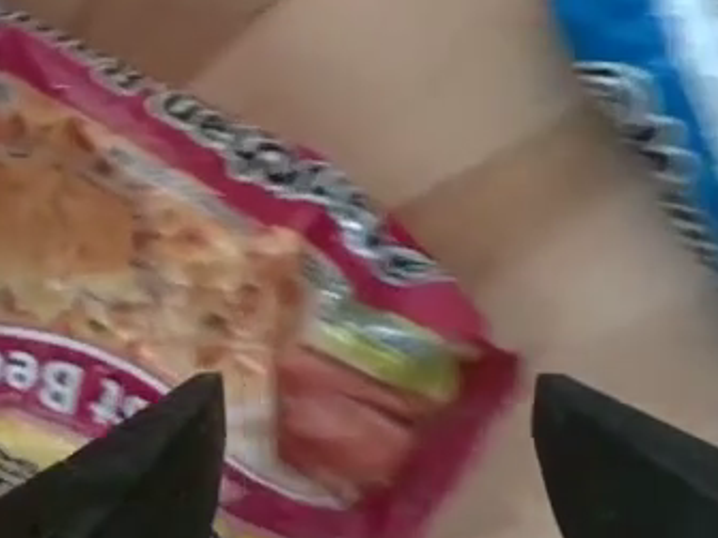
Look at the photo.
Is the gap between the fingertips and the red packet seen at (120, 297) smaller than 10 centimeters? yes
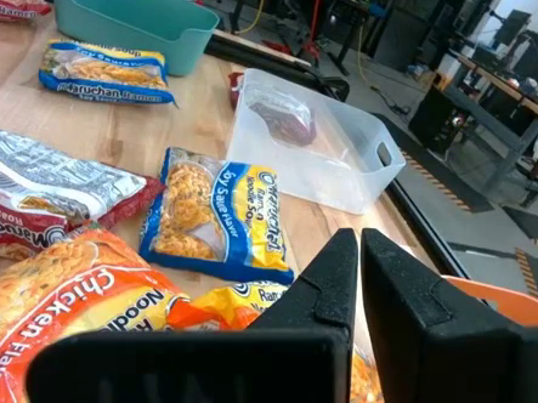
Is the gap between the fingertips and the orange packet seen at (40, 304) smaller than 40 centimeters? yes
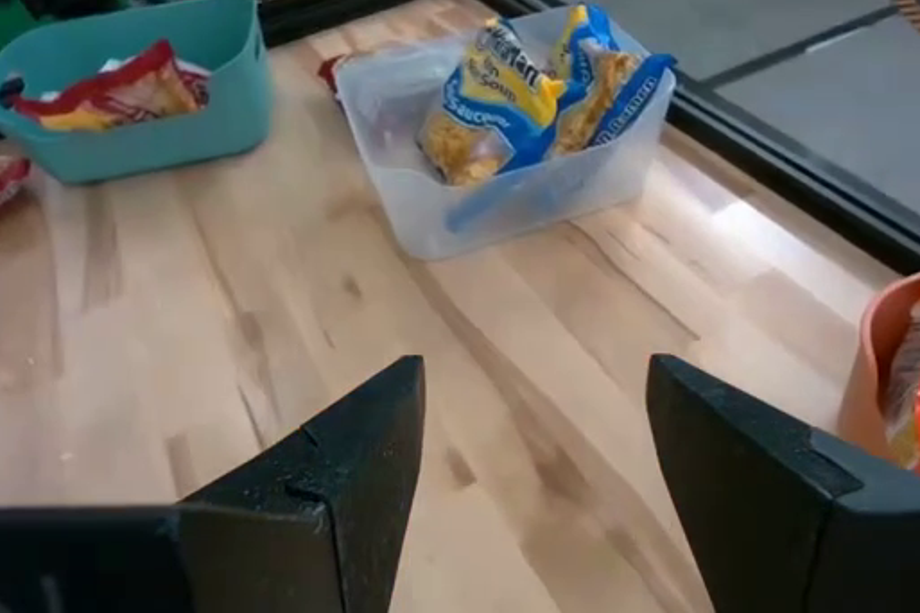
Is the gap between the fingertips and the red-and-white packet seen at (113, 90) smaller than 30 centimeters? no
